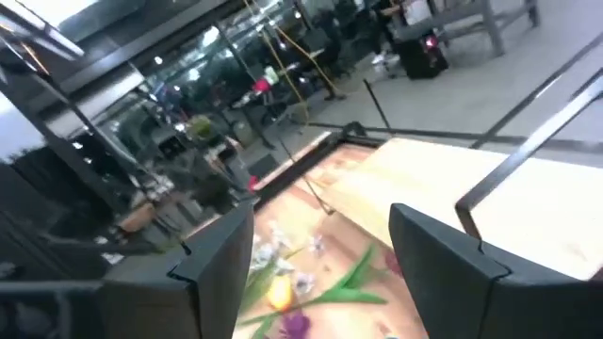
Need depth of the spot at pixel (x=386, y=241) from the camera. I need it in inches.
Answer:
~15.2 inches
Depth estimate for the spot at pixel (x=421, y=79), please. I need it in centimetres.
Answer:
~338.8 centimetres
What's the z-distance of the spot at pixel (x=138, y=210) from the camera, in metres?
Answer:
~1.670 metres
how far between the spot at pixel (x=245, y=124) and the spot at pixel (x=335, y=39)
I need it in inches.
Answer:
~75.3 inches
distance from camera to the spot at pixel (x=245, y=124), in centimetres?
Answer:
~426.7 centimetres
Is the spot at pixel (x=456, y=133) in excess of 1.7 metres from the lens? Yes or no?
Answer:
yes
